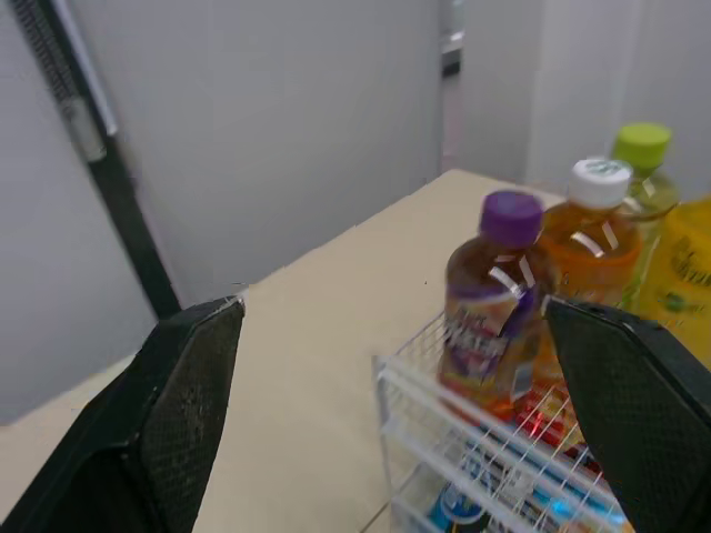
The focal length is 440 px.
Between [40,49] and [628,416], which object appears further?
[40,49]

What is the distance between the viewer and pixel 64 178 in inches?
22.10

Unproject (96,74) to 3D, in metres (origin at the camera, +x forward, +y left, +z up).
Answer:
(0.537, 0.326, 0.240)

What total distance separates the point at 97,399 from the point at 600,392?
0.280 feet

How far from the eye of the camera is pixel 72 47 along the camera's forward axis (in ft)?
1.654

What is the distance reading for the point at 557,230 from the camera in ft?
0.823

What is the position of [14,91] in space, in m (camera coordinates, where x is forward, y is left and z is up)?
(0.495, 0.394, 0.203)

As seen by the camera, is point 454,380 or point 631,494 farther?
point 454,380

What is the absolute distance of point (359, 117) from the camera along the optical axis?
2.840 ft

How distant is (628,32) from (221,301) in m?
1.273

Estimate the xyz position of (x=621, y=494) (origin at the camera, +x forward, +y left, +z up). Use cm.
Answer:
(7.5, -4.6, -3.9)

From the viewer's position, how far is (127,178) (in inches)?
24.09

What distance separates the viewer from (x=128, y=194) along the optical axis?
62.1cm

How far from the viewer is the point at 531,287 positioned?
22.5cm

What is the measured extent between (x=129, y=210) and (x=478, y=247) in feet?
1.861

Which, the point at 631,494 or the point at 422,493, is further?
the point at 422,493

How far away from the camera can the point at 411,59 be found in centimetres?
89.8

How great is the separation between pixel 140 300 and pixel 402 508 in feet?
1.721

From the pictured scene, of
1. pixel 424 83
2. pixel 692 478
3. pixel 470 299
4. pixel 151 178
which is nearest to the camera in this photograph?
pixel 692 478

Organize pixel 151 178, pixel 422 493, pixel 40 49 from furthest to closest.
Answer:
pixel 151 178 → pixel 40 49 → pixel 422 493

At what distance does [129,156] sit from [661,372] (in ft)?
2.254

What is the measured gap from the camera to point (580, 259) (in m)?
0.247

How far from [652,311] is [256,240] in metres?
0.662
